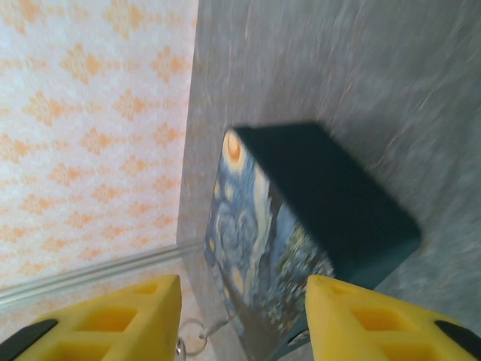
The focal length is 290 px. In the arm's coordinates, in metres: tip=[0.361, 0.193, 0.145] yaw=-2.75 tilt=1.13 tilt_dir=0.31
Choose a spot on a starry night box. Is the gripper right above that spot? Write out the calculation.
Starry night box: at (297, 210)
Spot straight below the gripper: (477, 208)
Gap right in the image: about -0.047 m
Gap up in the image: about -0.007 m
Image right, in the arm's axes = (cos(yaw), sin(yaw)) = (cos(-2.75), sin(-2.75)) = (-0.924, -0.382)
Image up, in the arm's axes = (-sin(yaw), cos(yaw)) = (0.382, -0.924)
Move = gap right * image right + gap up * image up = -0.047 * (-0.924, -0.382) + (-0.007) * (0.382, -0.924) = (0.041, 0.024) m
Goal = tip + move = (0.361, 0.193) + (0.041, 0.024) = (0.402, 0.217) m
Distance to move = sqrt(0.041^2 + 0.024^2) = 0.048 m
Lined up (within 0.02 m)? 0.048 >= 0.02, so no
